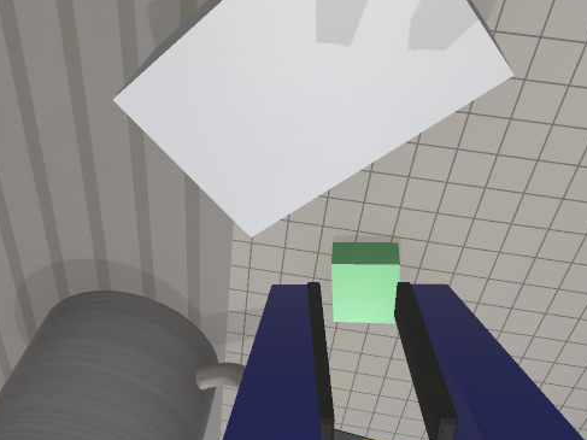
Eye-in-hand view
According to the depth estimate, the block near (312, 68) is 0.148 m from the camera.
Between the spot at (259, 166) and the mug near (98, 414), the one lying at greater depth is the mug near (98, 414).
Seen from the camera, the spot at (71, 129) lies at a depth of 0.213 m.
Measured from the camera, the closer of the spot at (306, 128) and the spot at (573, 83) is the spot at (306, 128).
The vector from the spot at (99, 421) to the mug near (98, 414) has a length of 0.003 m.
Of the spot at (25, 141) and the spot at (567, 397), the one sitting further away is the spot at (567, 397).
